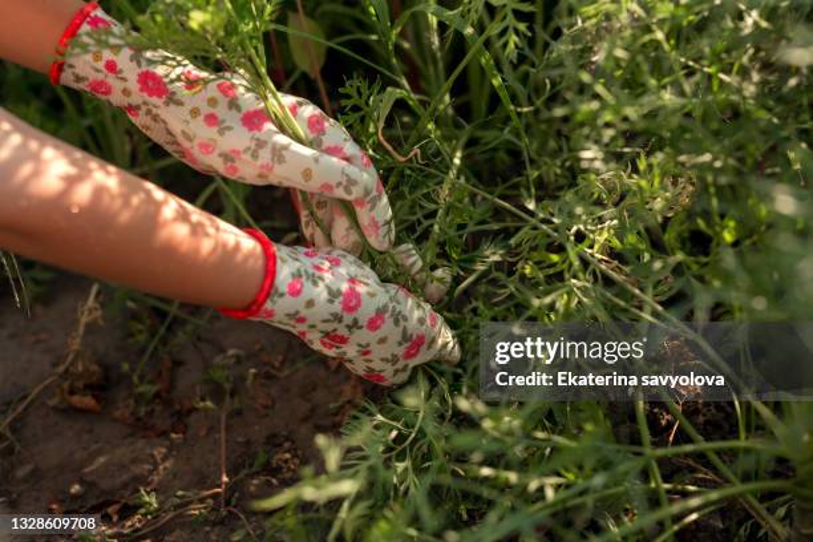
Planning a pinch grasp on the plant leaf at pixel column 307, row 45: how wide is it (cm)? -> 2.5
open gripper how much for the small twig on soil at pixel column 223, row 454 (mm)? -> 3
